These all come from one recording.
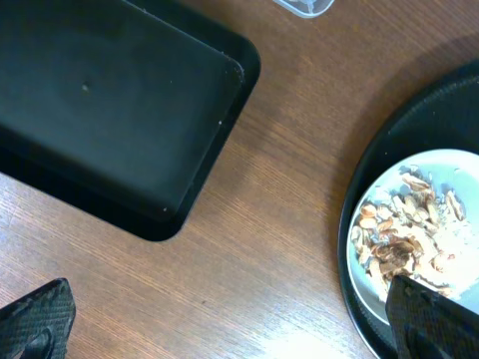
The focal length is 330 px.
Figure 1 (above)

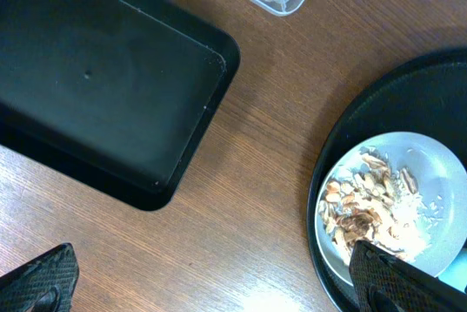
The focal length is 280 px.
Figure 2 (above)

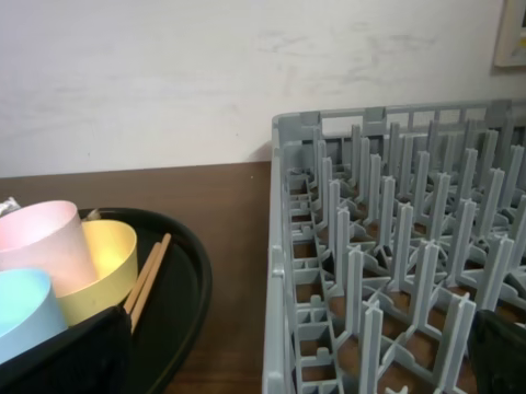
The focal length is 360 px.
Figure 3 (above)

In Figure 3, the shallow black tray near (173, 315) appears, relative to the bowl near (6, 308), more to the right.
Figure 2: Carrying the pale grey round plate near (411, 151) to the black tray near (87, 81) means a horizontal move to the left in the frame.
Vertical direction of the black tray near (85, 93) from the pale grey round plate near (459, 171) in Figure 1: up
